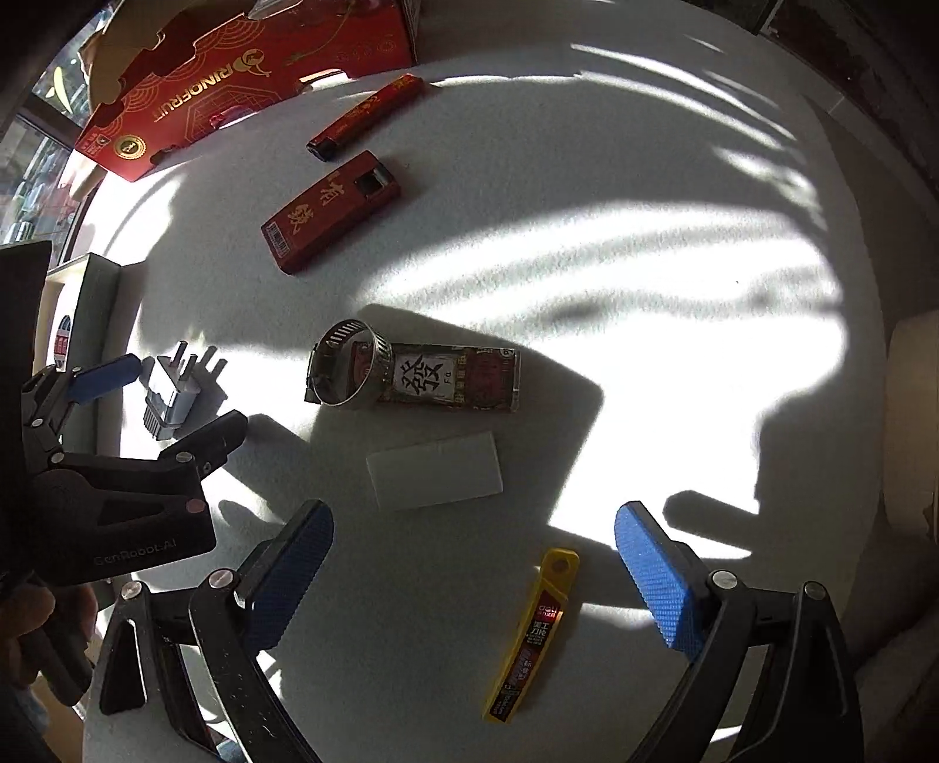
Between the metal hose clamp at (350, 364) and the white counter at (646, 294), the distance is 0.131 m.
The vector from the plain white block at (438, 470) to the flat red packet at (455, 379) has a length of 0.035 m.
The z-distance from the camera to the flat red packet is 0.135 m.
